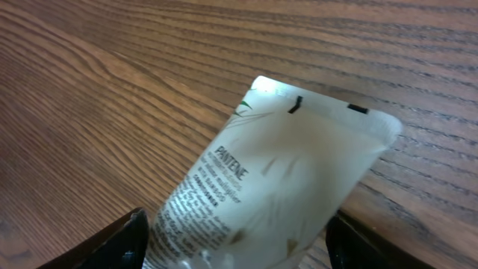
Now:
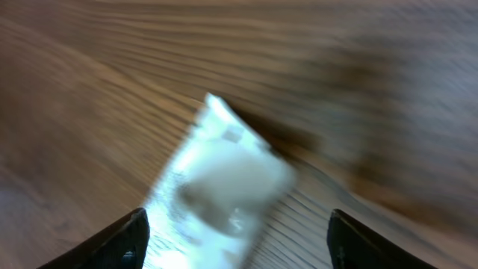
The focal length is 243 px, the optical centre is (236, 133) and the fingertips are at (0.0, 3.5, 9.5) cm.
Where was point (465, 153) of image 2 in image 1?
out of view
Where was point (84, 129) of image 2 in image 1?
[82, 133]
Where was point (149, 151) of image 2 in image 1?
[167, 164]
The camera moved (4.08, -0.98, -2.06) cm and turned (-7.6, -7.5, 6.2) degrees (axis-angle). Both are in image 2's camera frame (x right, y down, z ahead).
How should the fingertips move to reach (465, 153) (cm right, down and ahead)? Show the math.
Match in image 1: out of view, so can't triangulate
Depth by eye ≈ 9.0 cm
Right of the camera = (x - centre x) · depth / focal length = (465 - 236) · 9.0 / 243 = 8.5 cm
Down from the camera = (y - centre y) · depth / focal length = (153 - 133) · 9.0 / 243 = 0.7 cm
From the fingertips = (right, down, depth) - fingertips = (8.5, 0.7, 9.0) - (0.0, 3.5, 9.5) = (8.5, -2.8, -0.5) cm
Would the fingertips close on that exact spot? no
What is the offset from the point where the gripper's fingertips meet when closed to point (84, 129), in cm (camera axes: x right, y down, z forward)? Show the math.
Match in image 1: (82, 133)
Lens distortion: small
With the camera's turn undone = (82, 133) rotated by (7.6, 7.5, -6.2) degrees = (122, 116)
Parallax in x = 122 - 84 = 38 px
Pixels from centre = 122 - 236 = -114 px
Depth = (focal length · move right - pixels from centre · move ahead) / parallax = (243 · 4.08 - (-114) · (-2.06)) / 38 = (991.44 - 234.84) / 38 = 756.6 / 38 = 19.9 cm
Right of the camera ≈ -12.6 cm
Down from the camera ≈ -0.3 cm
From the fingertips = (right, down, depth) - fingertips = (-12.6, -0.3, 19.9) - (0.0, 3.5, 9.5) = (-12.6, -3.8, 10.4) cm
Would the fingertips close on that exact spot? no
